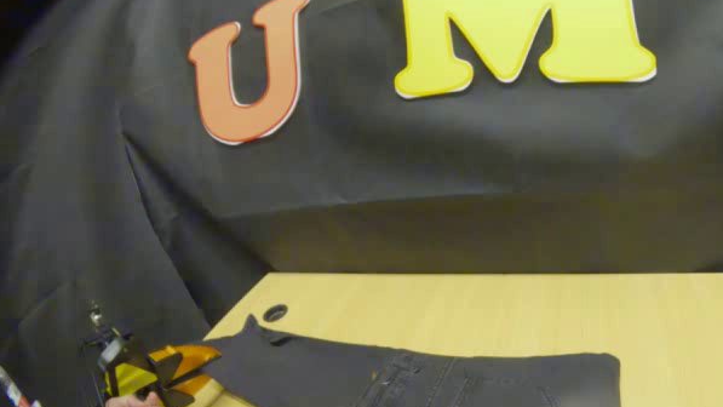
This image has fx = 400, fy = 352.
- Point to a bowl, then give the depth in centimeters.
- not in frame
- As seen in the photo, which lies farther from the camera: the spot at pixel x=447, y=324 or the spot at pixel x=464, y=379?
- the spot at pixel x=447, y=324
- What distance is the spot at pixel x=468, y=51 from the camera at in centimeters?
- 48.0 cm
